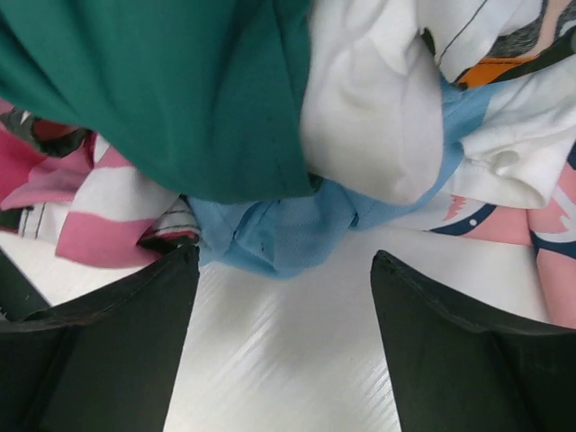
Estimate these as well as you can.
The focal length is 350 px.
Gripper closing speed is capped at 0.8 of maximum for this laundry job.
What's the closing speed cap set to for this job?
It's capped at 0.8 of maximum.
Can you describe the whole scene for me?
A heap of crumpled fabric in green, white, light blue and pink lies on a white surface. Two dark gripper fingers come in from the bottom corners, pointing toward the pile. A dark area shows at the left edge beyond the white surface.
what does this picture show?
A wrist-camera style view of two dark gripper fingers in front of a jumbled pile of colorful fabric on a white surface.
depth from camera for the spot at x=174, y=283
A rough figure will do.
It's 12 cm away.
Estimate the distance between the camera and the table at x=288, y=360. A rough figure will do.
Looks like 18 cm.
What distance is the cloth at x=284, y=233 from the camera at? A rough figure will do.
18 cm, roughly.
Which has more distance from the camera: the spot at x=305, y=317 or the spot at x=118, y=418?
Looks like the spot at x=305, y=317.
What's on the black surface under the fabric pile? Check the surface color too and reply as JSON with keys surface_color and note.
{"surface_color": "white", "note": "The surface under the fabric pile is white, not black."}
